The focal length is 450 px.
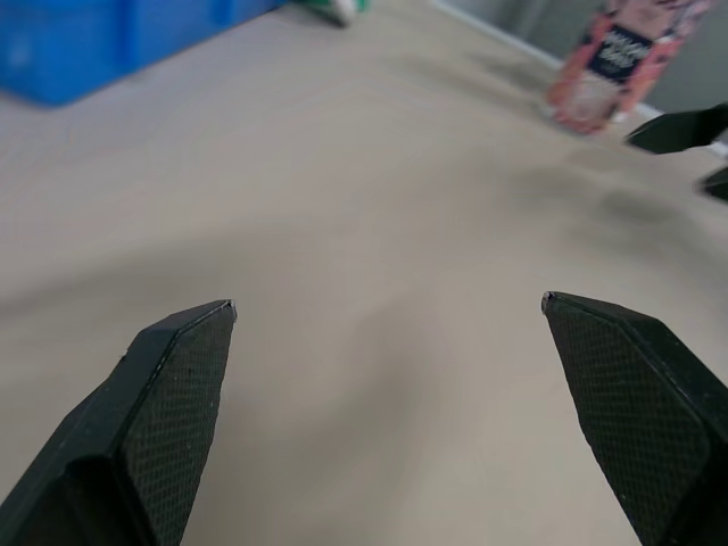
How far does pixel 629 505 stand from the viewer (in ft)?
0.236

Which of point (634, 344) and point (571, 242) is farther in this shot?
point (571, 242)

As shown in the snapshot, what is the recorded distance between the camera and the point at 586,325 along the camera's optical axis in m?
0.086

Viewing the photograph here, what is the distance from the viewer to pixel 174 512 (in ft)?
0.220

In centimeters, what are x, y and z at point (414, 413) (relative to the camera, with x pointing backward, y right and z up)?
(-14.2, 1.5, -4.5)

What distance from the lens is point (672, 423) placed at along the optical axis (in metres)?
0.062

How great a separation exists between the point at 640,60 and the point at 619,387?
16.57 inches

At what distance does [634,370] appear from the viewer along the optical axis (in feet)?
0.230

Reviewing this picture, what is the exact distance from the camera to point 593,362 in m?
0.083

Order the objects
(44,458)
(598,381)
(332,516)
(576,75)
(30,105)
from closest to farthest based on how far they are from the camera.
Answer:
(44,458), (598,381), (332,516), (30,105), (576,75)

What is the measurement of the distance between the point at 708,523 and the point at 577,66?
447 millimetres

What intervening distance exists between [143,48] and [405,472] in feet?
0.881

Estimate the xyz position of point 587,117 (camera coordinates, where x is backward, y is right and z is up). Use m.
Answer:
(-0.423, 0.209, 0.148)

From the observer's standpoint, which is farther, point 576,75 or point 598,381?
point 576,75

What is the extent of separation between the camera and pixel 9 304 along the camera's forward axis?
12.6 cm

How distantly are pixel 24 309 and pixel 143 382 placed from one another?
0.091m

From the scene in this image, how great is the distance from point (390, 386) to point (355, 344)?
19mm

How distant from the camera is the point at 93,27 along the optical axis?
0.213m

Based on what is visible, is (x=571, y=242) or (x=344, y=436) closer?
(x=344, y=436)

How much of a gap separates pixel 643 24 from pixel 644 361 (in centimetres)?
42.5

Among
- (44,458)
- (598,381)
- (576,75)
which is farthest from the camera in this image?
(576,75)

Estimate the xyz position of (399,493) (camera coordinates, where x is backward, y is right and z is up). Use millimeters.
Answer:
(-120, 9, -60)

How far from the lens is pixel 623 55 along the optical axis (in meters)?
0.390
